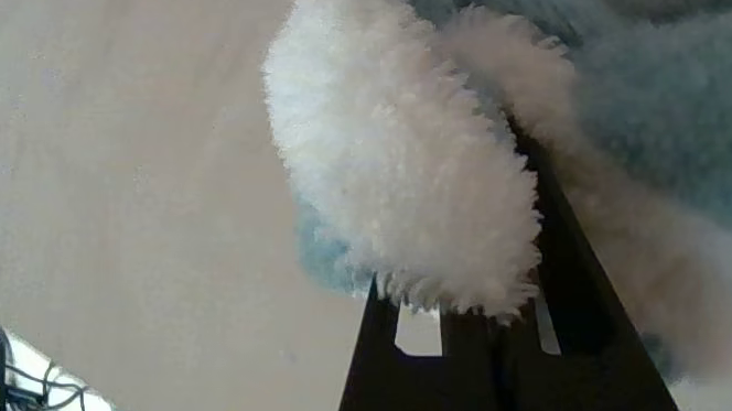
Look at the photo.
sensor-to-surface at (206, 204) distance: 24cm
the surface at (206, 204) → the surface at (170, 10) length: 7cm
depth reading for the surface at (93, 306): 26cm
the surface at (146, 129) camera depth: 25cm
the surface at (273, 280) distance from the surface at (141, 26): 10cm
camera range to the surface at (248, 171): 23cm
